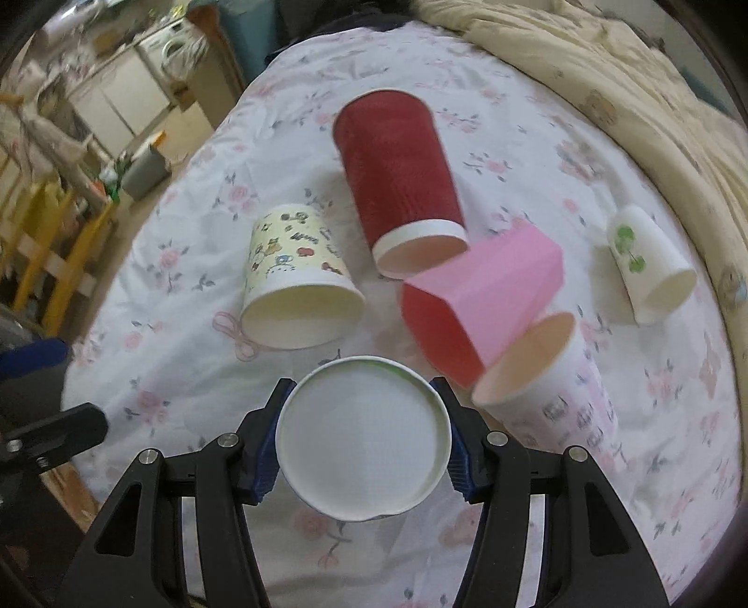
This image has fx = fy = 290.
> In a frame centered on the red ribbed cup @ 385,138 with image x pointing right, is the x coordinate of the small cup @ 543,389 positive or negative?
Positive.
> Passing an item from the spot of the small cup @ 543,389 to the spot of the paper cup @ 302,300, which image direction does it move: left or right?
Left.
> Taking the top-left corner as the origin, which would have the minimum y pixel coordinate, the paper cup @ 302,300 or the red ribbed cup @ 385,138?
The red ribbed cup.
> Using a camera frame where z increases straight out from the lens, is the z value of the red ribbed cup @ 385,138 larger than that of the small cup @ 543,389?
Yes.
